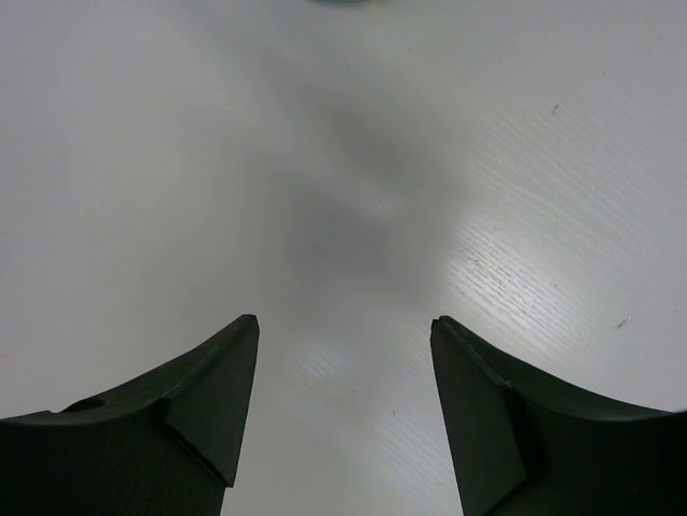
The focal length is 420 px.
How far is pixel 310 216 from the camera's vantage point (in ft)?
0.878

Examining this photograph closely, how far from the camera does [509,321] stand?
261 mm

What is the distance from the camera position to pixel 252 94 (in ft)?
0.857

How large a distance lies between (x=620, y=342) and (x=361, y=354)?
0.159 metres

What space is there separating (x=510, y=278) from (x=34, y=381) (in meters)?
0.353

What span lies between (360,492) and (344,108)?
0.848ft

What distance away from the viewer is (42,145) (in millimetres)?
287

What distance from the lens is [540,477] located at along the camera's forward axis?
6.8 centimetres

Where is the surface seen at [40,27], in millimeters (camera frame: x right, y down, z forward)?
(-204, -155, 275)

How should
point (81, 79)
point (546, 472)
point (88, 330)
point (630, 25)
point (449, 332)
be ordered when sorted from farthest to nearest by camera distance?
point (88, 330)
point (81, 79)
point (630, 25)
point (449, 332)
point (546, 472)

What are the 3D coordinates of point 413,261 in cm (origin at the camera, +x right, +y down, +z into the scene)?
(3.9, -0.1, 26.3)

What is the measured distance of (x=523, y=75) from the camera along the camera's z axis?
9.40 inches

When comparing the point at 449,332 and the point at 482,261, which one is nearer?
the point at 449,332

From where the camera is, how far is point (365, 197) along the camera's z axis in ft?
0.856

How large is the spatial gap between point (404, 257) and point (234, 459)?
17.0cm

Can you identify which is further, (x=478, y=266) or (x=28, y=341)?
(x=28, y=341)

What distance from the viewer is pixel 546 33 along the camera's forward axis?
234mm
